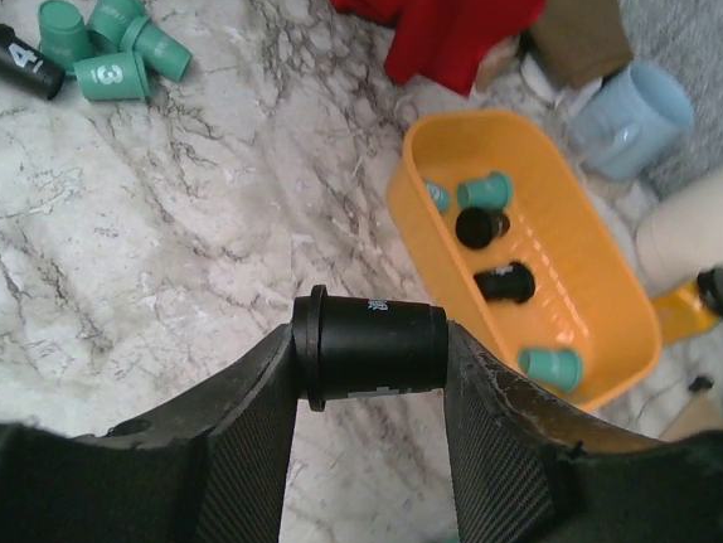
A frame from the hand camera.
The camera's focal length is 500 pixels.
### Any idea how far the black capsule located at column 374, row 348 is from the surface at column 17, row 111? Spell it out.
thirty-three centimetres

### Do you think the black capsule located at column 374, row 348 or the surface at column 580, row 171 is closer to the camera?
the black capsule located at column 374, row 348

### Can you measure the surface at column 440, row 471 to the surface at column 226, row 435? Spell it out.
twenty-nine centimetres

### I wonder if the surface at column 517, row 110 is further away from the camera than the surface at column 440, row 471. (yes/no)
yes

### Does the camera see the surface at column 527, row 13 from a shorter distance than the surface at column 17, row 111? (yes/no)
no

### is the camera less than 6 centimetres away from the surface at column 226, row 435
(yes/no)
no

